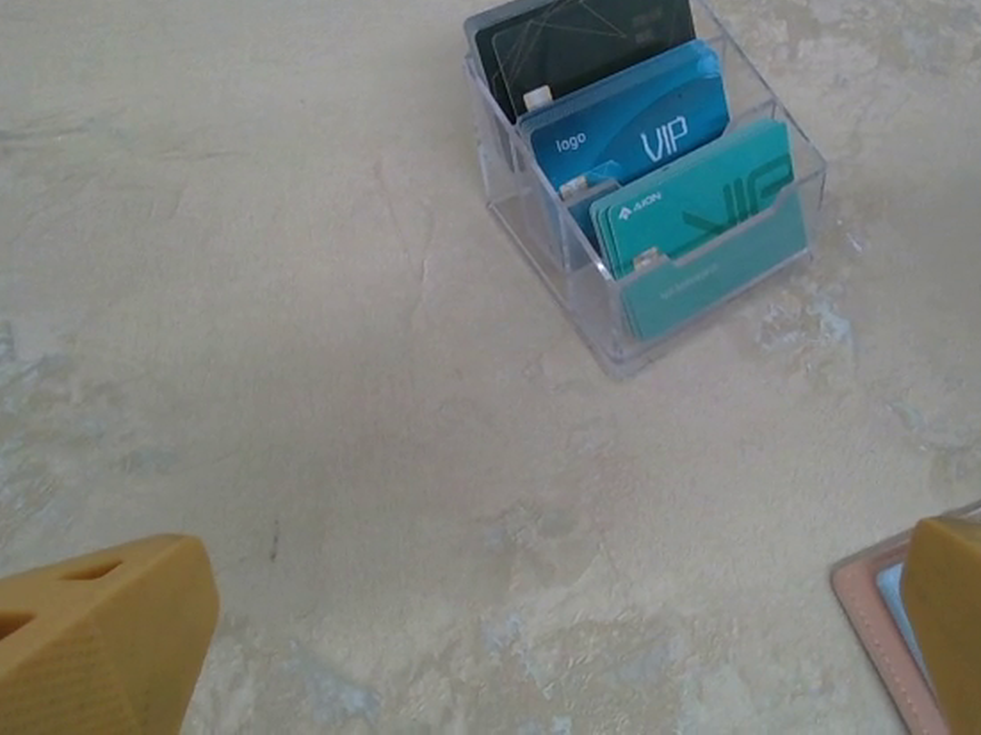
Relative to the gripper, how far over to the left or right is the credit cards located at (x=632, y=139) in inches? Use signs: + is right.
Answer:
+1.2
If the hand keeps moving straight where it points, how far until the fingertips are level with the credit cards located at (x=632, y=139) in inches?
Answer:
7.5
